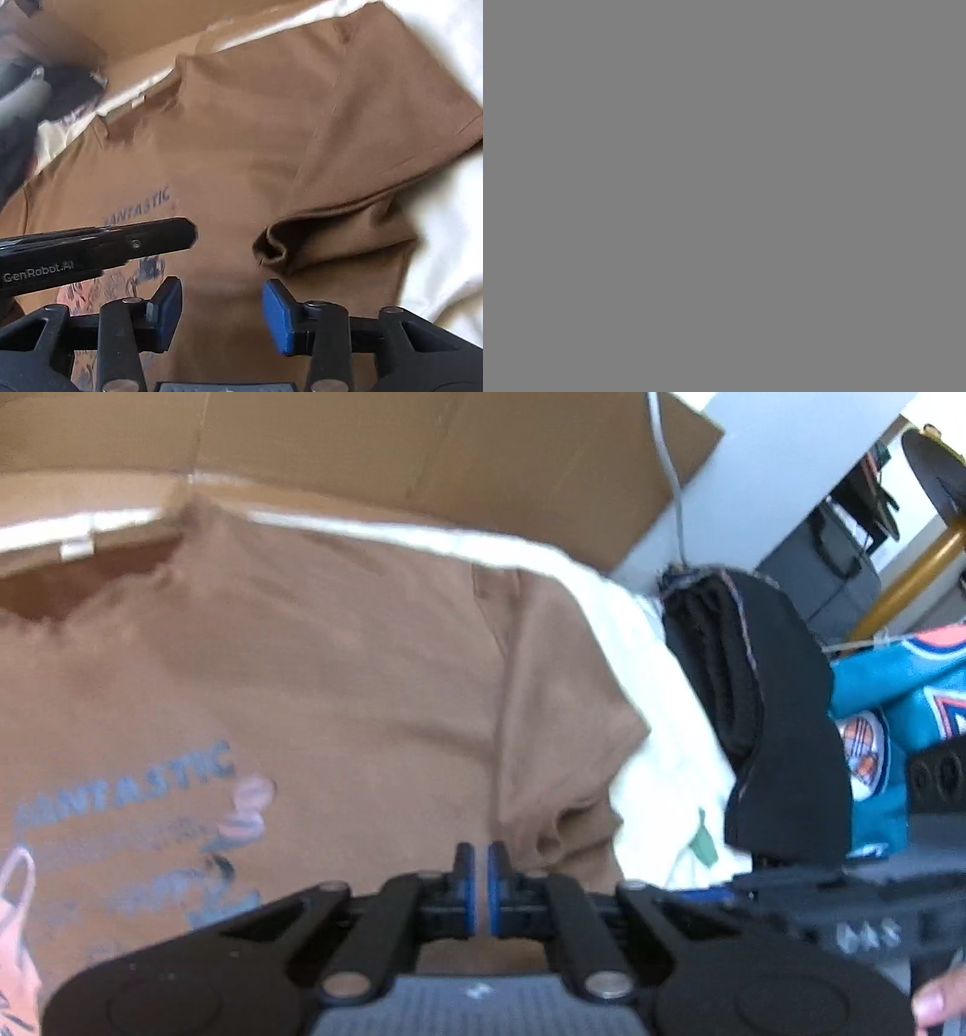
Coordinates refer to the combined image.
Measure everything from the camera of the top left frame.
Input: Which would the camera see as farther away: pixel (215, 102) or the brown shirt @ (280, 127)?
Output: pixel (215, 102)
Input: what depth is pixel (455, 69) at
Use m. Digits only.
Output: 0.209
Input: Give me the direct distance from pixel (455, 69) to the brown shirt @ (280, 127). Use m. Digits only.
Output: 0.147
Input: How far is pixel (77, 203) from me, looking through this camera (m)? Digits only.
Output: 0.445
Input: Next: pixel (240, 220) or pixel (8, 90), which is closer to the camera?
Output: pixel (240, 220)
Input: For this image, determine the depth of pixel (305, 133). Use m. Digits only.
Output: 0.262
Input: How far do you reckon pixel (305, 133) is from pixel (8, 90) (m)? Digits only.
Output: 0.796
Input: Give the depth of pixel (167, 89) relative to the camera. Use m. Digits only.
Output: 0.428
